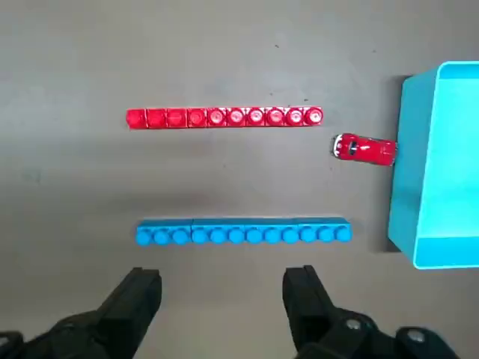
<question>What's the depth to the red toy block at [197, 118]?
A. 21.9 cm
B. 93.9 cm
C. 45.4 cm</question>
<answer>C. 45.4 cm</answer>
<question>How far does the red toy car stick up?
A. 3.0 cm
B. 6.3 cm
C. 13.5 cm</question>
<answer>A. 3.0 cm</answer>
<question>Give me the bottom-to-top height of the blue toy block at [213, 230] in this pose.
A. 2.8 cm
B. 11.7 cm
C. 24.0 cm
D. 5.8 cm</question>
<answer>D. 5.8 cm</answer>
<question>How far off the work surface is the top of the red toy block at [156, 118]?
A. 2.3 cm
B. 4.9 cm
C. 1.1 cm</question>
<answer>B. 4.9 cm</answer>
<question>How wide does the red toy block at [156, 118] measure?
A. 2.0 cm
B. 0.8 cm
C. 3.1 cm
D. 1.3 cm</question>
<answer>C. 3.1 cm</answer>
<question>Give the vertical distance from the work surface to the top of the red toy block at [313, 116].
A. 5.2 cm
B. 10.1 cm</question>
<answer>A. 5.2 cm</answer>
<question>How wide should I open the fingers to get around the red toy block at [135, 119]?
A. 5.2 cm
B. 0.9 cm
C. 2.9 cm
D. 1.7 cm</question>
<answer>C. 2.9 cm</answer>
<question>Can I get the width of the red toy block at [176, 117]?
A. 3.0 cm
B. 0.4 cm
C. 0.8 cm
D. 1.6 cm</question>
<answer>A. 3.0 cm</answer>
